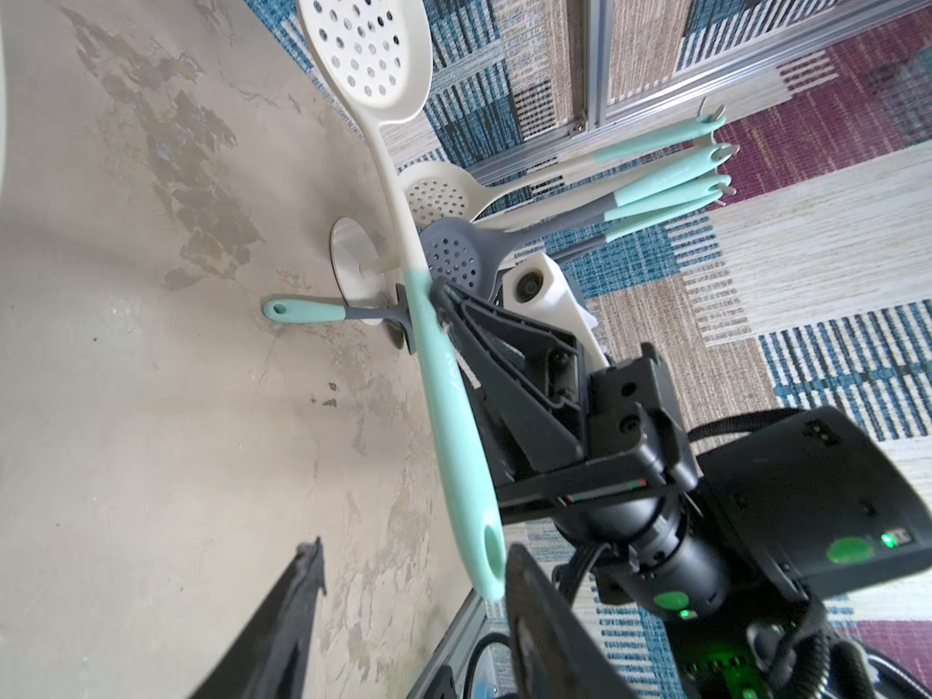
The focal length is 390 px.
> Horizontally speaking, is the mint-green handle at (680, 132) right of the tool tip? (yes/no)
Yes.
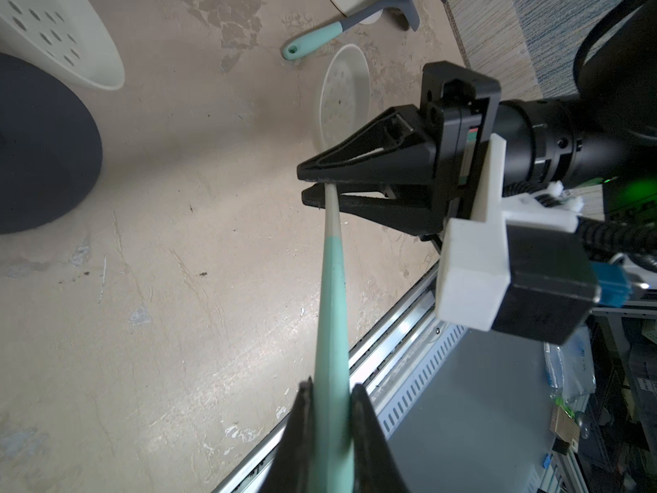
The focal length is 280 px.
> Horizontally speaking, is the mint-green handle at (309, 42) right of the tool tip? (yes/no)
No.
